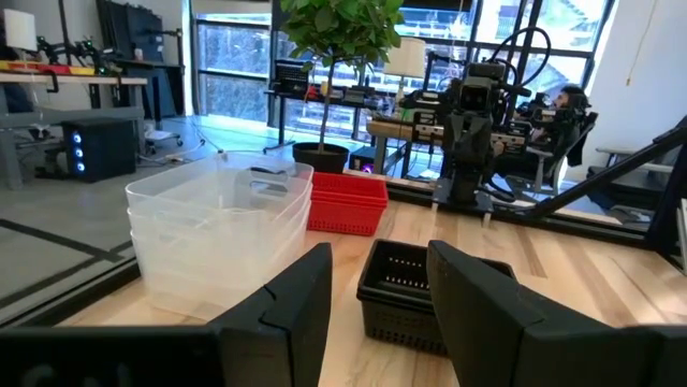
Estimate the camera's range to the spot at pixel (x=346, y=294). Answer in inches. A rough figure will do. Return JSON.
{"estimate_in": 17}
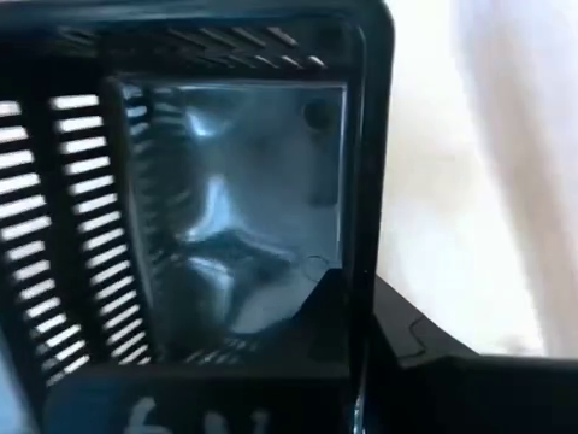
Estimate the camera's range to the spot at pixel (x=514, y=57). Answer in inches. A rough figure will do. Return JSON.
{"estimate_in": 5}
